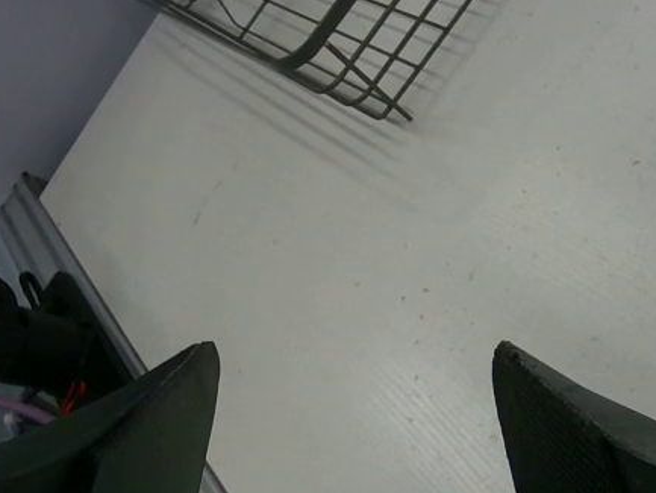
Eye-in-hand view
Which one is closer up, the point at 482,440 or the table at 355,351? -> the point at 482,440
Given the point at 506,210 and the point at 274,249, return the one farther from the camera. -> the point at 274,249
If you stretched a string from the point at 274,249 straight to the table at 355,351, how long would it be? -> 11.0 cm
Quick one: the point at 455,329 nearer the lens than the point at 2,420? Reply YES or NO. -> YES
From this vantage point, how far off is the point at 11,5? -> 62.2 cm
Find the depth of the point at 577,270. -> 30.4 cm
